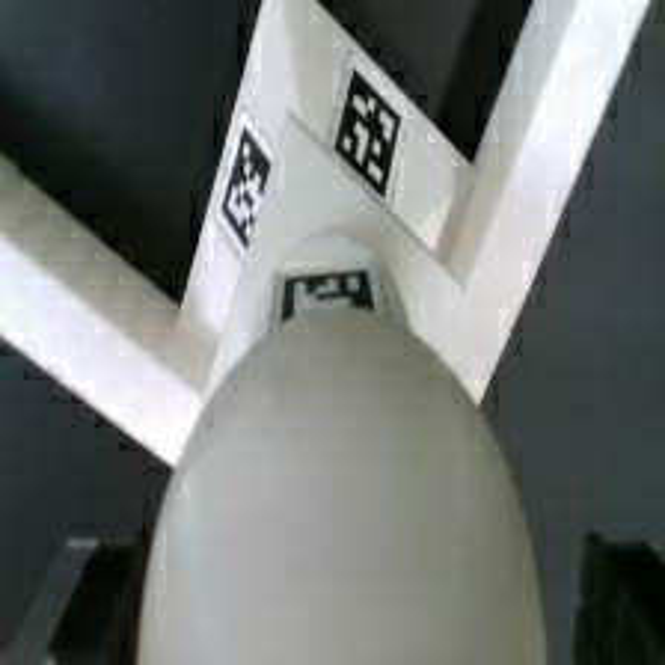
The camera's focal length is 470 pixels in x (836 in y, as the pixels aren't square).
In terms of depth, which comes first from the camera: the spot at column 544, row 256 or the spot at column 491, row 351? the spot at column 491, row 351
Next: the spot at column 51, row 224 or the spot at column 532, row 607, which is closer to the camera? the spot at column 532, row 607
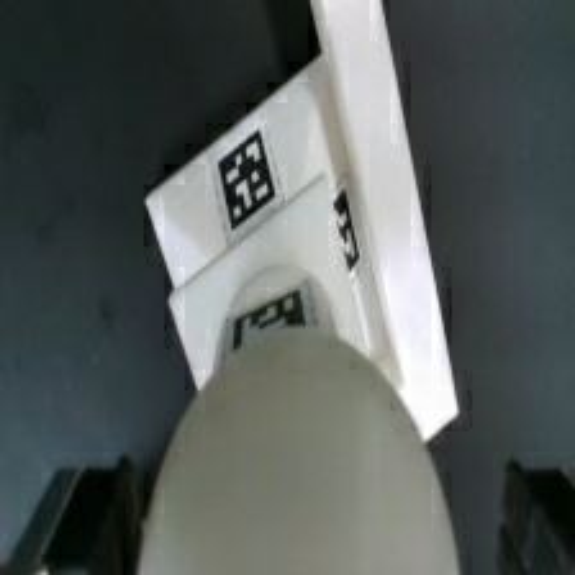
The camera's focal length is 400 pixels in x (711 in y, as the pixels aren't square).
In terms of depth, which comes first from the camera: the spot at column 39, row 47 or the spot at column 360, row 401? the spot at column 360, row 401
